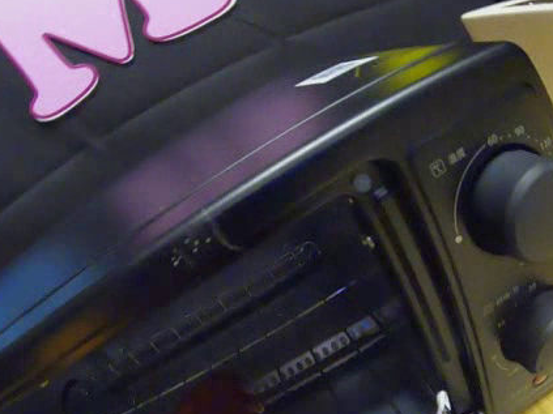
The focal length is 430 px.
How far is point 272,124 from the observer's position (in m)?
0.14

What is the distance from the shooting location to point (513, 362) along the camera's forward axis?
13.4 cm

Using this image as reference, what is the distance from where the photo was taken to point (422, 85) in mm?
103

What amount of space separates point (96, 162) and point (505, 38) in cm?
55.2

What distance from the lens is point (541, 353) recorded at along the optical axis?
0.12 meters

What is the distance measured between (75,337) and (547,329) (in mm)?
149

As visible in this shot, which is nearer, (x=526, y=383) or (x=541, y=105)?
(x=541, y=105)

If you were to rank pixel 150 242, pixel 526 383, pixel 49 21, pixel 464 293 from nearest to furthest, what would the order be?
pixel 150 242 < pixel 464 293 < pixel 526 383 < pixel 49 21

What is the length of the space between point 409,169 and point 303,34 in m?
0.60

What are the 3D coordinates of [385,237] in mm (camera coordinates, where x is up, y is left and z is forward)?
(-8, -29, 113)

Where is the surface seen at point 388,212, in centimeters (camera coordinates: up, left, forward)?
(-0.1, -2.9, 10.8)

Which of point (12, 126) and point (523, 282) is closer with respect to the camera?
point (523, 282)

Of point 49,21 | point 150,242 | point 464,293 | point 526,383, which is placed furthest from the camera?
point 49,21

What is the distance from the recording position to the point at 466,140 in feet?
0.35

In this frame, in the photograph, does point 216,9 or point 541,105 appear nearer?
point 541,105

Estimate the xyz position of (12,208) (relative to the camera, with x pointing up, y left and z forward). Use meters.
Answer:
(0.015, 0.383, 0.548)

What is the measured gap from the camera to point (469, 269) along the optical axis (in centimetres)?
11.7

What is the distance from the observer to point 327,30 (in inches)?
24.95

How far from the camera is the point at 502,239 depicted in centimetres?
10.8

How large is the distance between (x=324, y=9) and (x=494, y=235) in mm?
643

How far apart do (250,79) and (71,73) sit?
259 millimetres

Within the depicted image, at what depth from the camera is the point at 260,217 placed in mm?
100

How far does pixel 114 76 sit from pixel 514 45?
56.8cm
